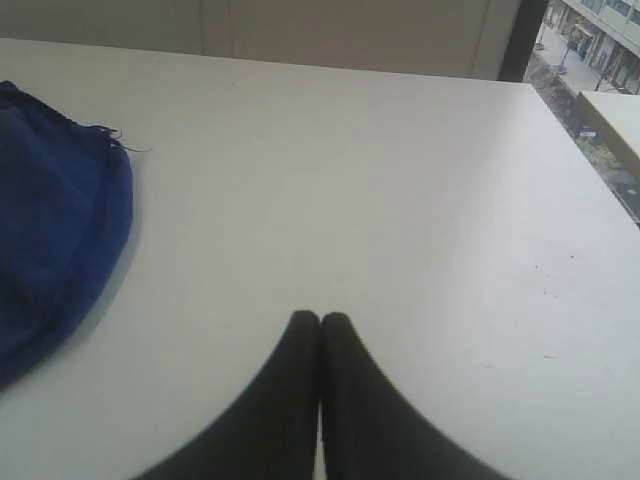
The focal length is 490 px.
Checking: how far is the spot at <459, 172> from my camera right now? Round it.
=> 19 in
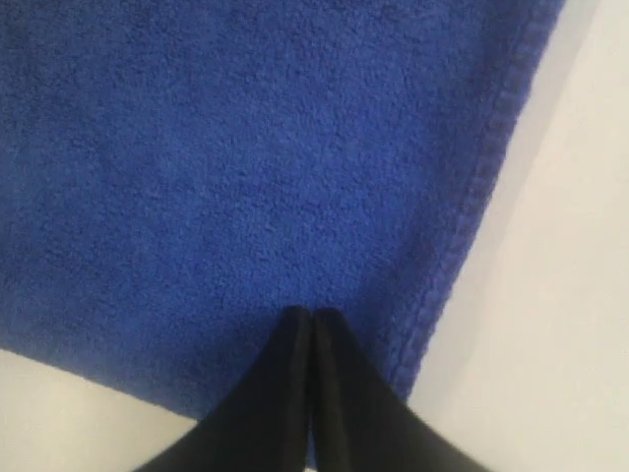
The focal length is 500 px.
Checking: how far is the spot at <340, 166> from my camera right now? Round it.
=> 5 in
